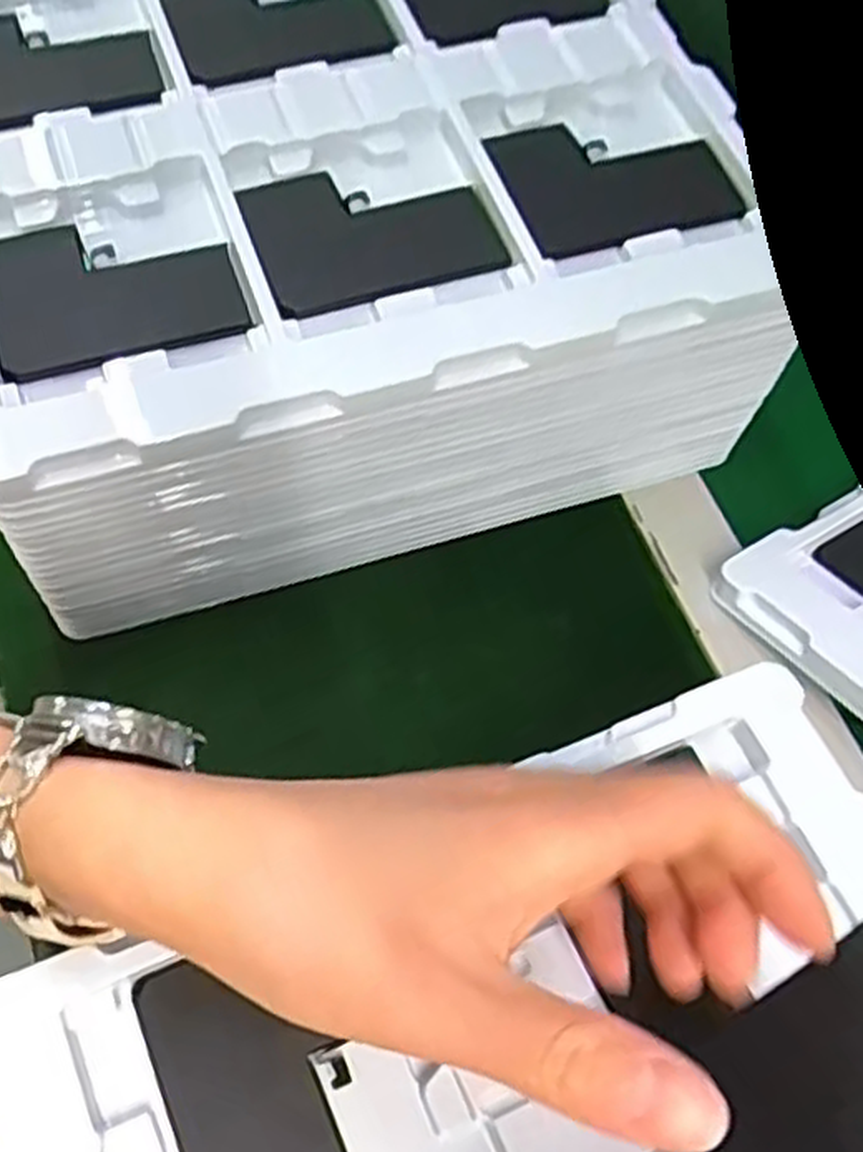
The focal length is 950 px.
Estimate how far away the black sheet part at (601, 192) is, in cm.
37.5
